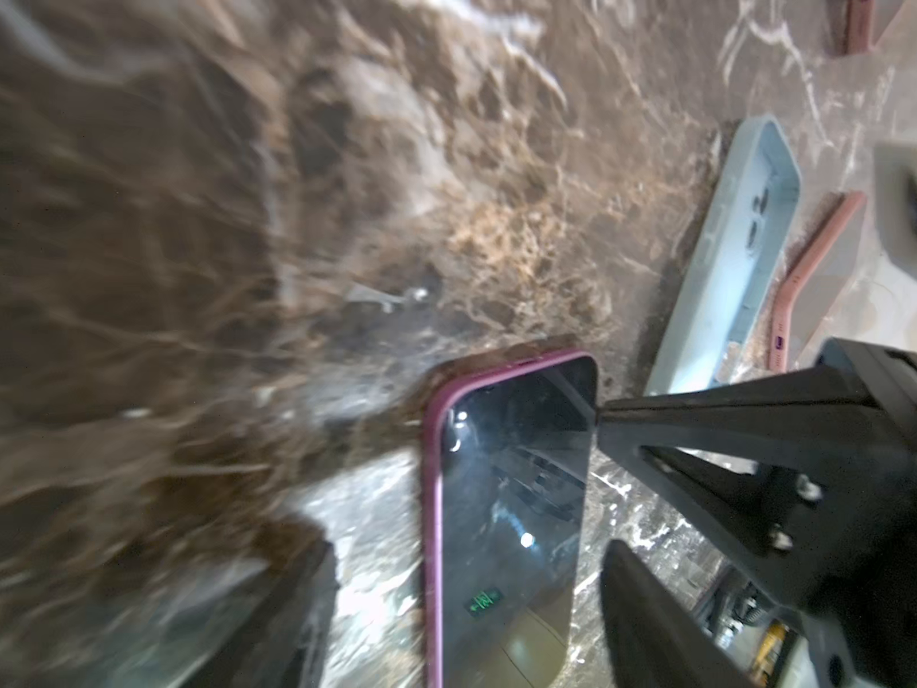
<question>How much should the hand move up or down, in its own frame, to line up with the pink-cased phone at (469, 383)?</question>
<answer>up 3cm</answer>
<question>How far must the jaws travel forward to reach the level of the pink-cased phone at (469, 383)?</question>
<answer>roughly 3cm</answer>
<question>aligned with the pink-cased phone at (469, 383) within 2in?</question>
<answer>yes</answer>
